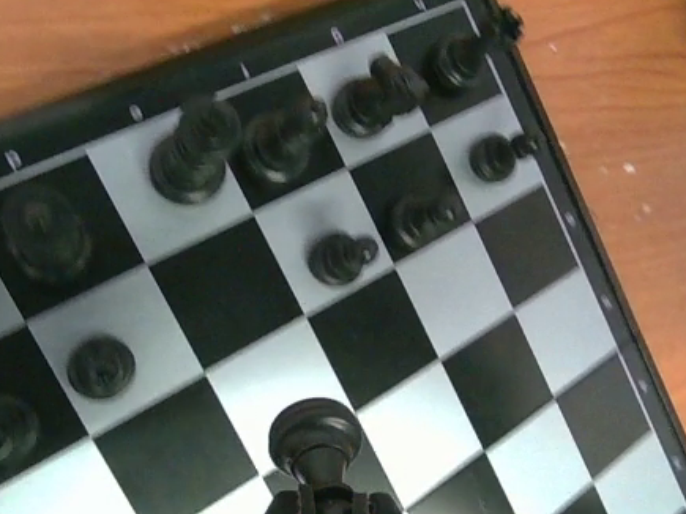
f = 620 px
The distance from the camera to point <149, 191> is 15.8 centimetres.
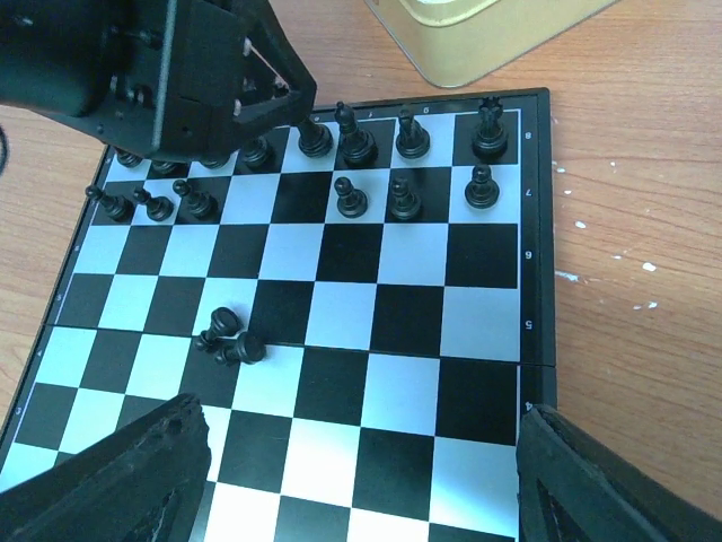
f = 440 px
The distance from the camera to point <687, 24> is 23.2 centimetres.
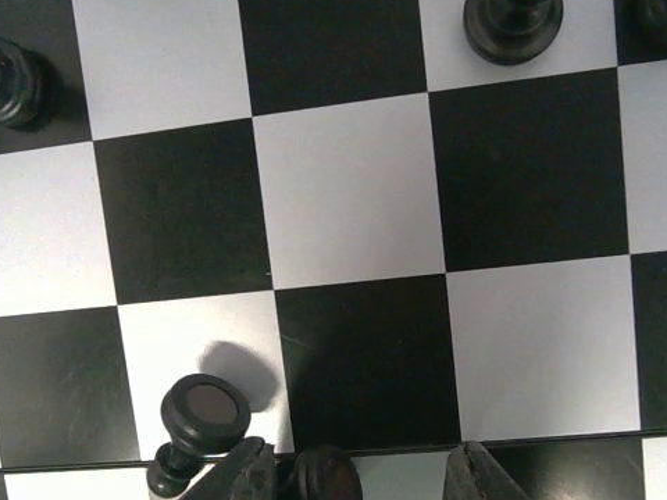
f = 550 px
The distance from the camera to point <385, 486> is 10.0 centimetres.
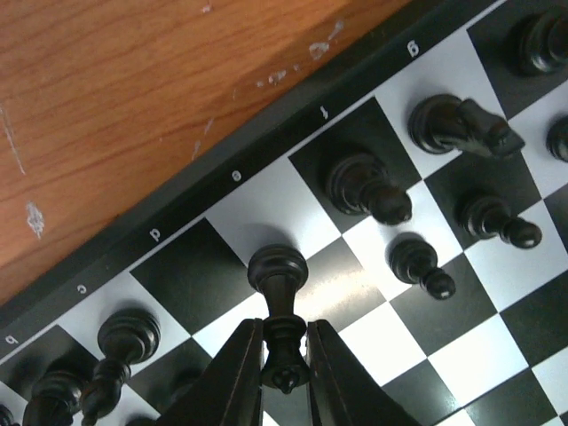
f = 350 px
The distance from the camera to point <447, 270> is 12.2 centimetres.
